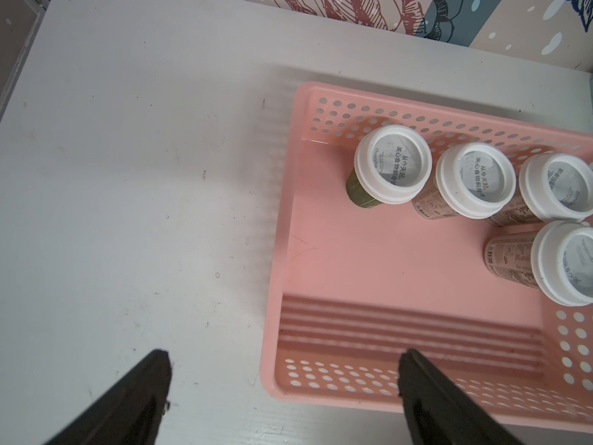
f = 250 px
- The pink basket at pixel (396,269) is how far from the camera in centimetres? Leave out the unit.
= 29.9
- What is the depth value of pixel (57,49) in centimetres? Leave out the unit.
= 29.7
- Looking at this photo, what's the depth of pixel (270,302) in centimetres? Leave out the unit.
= 19.6
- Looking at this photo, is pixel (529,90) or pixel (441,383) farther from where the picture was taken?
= pixel (529,90)
